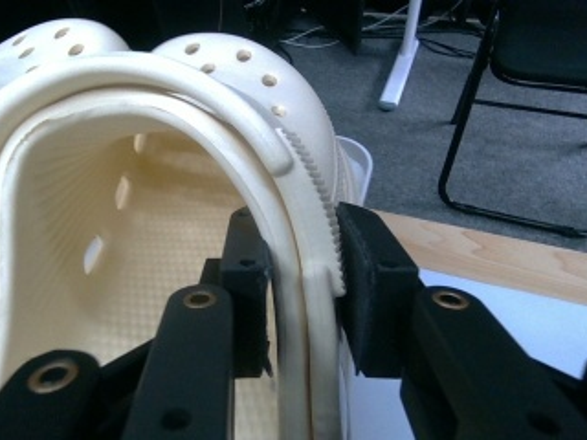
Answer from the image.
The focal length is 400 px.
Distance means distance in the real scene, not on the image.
Tell me the distance between the point at (70, 301) and the point at (409, 312). Tell me briefly.
About 4.5 inches apart.
what is the distance from camera to the point at (569, 143) minus the distance to the point at (35, 231)
Tell me briefly.
by 49.5 inches
Next, the distance between the point at (569, 143) and the point at (88, 294). Tell me briefly.
Roughly 62.0 inches.
